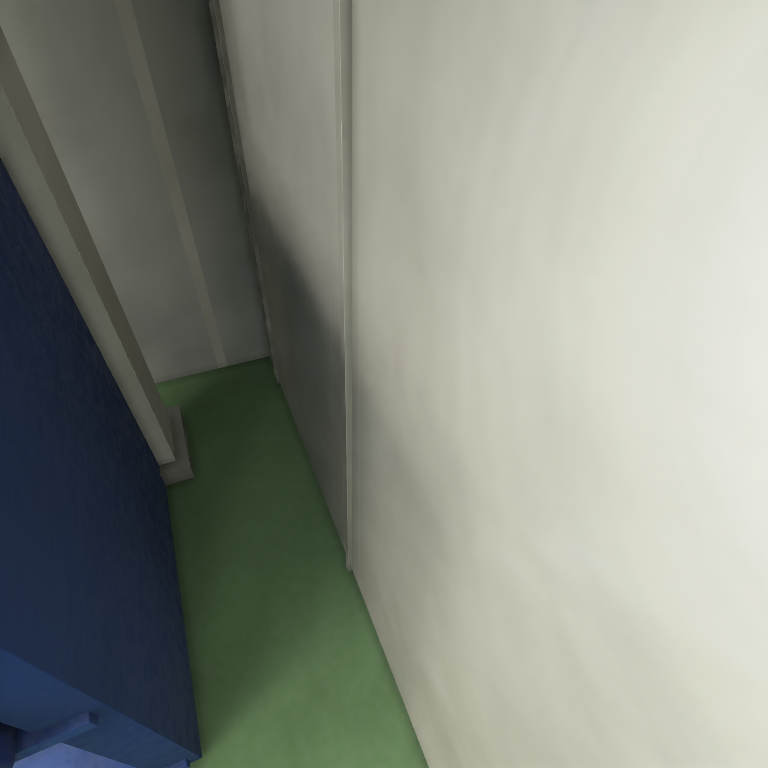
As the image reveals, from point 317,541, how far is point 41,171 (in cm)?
174.1

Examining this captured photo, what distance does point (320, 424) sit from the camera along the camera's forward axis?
1.903 metres

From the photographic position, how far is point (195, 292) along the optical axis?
2.563m

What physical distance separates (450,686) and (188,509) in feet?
5.301

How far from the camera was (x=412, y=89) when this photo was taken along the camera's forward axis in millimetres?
592

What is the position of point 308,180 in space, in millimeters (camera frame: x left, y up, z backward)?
(184, 496, -1141)

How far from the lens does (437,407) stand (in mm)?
775

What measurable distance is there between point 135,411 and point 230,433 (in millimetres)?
634

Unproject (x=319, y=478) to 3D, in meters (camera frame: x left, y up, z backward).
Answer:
(0.325, -0.476, -2.355)

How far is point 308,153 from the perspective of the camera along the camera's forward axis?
1082 mm

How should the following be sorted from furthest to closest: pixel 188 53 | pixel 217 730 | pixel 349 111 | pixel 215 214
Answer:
pixel 215 214, pixel 188 53, pixel 217 730, pixel 349 111

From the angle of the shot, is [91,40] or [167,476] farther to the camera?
[167,476]

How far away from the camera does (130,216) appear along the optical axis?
2.174 m

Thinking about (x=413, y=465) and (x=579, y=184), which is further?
(x=413, y=465)

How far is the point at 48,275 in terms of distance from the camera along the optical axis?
142.0 cm

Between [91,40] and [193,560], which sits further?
[193,560]

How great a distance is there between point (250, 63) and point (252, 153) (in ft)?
1.237

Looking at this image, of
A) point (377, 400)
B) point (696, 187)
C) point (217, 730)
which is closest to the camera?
point (696, 187)

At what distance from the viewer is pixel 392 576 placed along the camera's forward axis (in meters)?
1.405

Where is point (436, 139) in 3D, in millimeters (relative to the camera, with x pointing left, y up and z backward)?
(-64, 298, -571)

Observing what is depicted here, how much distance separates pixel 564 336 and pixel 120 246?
7.808 ft

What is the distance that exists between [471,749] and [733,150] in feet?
4.261

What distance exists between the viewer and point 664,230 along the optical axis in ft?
1.085
